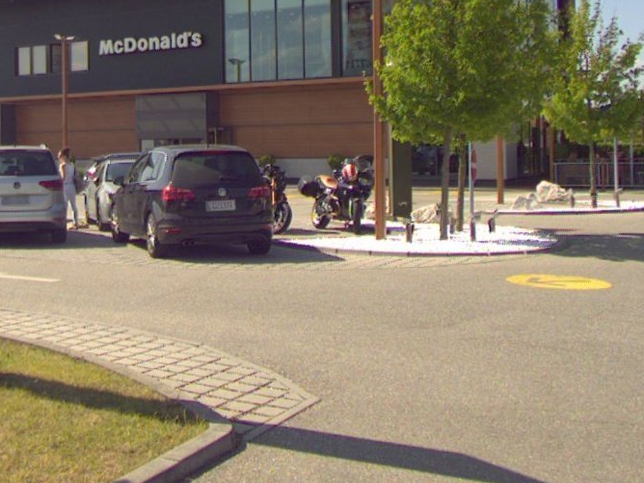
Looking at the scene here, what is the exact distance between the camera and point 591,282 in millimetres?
11204

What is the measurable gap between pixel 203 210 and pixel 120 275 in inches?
86.9

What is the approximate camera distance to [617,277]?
11737 mm

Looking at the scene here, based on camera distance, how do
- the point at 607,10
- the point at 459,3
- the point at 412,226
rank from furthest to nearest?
the point at 607,10, the point at 412,226, the point at 459,3

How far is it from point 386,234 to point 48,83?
32942mm

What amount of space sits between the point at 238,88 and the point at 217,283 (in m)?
30.6

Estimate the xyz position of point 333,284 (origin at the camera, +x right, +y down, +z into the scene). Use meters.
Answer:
(0.09, 0.44, 10.70)

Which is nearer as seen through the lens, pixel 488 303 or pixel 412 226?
pixel 488 303

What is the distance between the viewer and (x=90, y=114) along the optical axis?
43664mm

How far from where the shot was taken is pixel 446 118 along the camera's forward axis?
1465 cm

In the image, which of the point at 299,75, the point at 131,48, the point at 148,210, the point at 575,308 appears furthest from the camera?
the point at 131,48

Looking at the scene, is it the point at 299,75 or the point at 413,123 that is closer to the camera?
the point at 413,123

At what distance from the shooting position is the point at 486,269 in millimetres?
12162

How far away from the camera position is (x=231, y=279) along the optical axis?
11.0 m

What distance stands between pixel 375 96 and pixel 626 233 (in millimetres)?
4889

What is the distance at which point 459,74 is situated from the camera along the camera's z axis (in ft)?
47.5

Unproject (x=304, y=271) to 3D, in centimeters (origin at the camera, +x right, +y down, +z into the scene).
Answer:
(-24, 34, 1174)

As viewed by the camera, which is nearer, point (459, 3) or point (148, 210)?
point (148, 210)

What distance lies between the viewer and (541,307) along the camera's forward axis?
948cm

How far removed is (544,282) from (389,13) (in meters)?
5.62

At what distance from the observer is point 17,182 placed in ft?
48.9

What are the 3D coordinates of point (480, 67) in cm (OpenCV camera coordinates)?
(215, -235, 1409)

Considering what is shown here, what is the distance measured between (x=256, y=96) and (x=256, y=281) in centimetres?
3007
